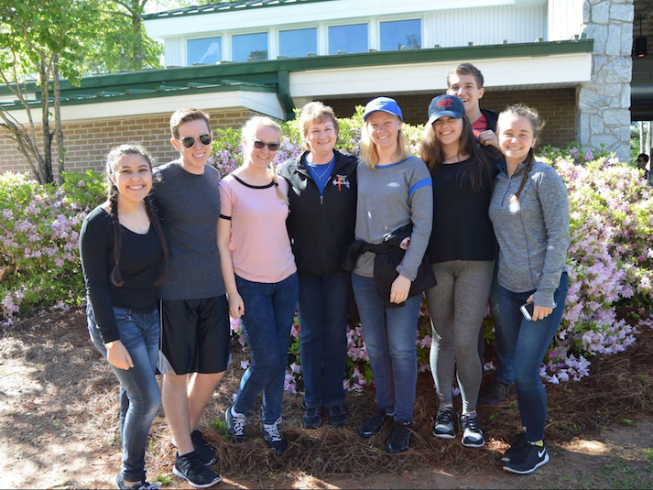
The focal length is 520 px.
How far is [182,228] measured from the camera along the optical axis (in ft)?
9.11

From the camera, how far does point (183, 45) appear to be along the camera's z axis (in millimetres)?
15042

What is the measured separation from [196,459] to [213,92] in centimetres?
639

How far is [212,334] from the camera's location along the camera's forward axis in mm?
2851

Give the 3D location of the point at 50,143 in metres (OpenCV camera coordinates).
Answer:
(-4.31, -1.59, 8.11)

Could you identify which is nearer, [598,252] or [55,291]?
[598,252]

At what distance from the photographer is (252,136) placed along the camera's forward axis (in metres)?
2.94

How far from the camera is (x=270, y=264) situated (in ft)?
9.80

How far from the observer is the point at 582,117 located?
8520 mm

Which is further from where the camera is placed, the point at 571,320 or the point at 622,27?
the point at 622,27

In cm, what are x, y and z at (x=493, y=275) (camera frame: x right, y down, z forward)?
(102, 19, 316)

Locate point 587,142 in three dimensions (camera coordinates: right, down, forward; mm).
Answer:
(4276, -1680, 8450)

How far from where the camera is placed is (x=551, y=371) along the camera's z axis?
398 centimetres

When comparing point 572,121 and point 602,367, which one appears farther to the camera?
point 572,121

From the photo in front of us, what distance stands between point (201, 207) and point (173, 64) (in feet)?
45.5

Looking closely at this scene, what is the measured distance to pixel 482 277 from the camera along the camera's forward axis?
9.85ft

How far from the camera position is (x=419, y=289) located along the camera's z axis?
9.85ft

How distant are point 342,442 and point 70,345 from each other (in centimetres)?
319

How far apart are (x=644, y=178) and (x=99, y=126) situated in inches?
334

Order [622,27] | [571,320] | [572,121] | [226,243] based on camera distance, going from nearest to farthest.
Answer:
1. [226,243]
2. [571,320]
3. [622,27]
4. [572,121]

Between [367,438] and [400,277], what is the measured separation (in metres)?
1.09

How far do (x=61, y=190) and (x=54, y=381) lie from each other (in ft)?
9.00

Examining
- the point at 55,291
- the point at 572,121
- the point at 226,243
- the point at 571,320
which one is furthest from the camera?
the point at 572,121
